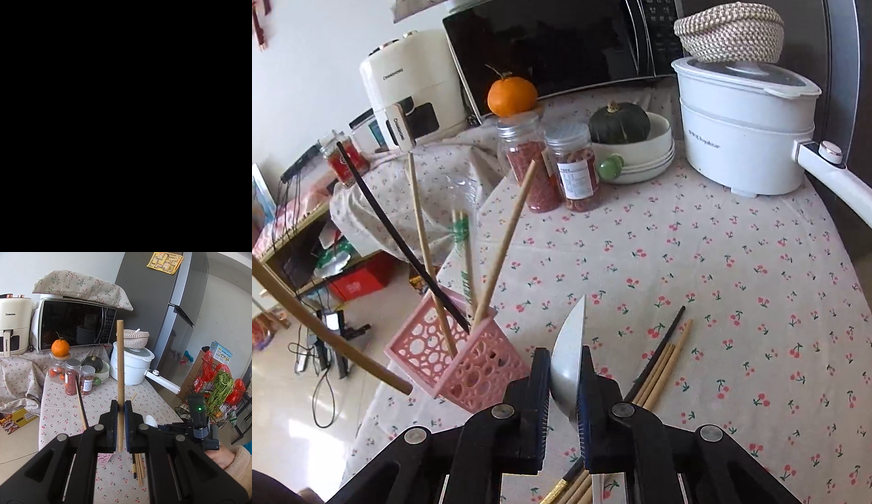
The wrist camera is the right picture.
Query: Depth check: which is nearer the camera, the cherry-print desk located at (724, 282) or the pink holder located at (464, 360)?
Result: Comparing the cherry-print desk located at (724, 282) with the pink holder located at (464, 360), the nearer to the camera is the pink holder.
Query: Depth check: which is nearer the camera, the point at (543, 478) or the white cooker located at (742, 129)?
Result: Comparing the point at (543, 478) with the white cooker located at (742, 129), the nearer to the camera is the point at (543, 478).
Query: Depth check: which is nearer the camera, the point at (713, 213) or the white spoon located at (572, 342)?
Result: Comparing the point at (713, 213) with the white spoon located at (572, 342), the nearer to the camera is the white spoon located at (572, 342).
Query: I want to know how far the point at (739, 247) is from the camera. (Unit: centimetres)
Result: Relative to the camera, the point at (739, 247) sits at a depth of 30.0 centimetres.
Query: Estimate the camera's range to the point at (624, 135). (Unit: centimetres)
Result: The depth of the point at (624, 135) is 39.5 centimetres.
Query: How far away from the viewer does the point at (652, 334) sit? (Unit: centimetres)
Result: The distance from the camera to the point at (652, 334) is 25.6 centimetres.
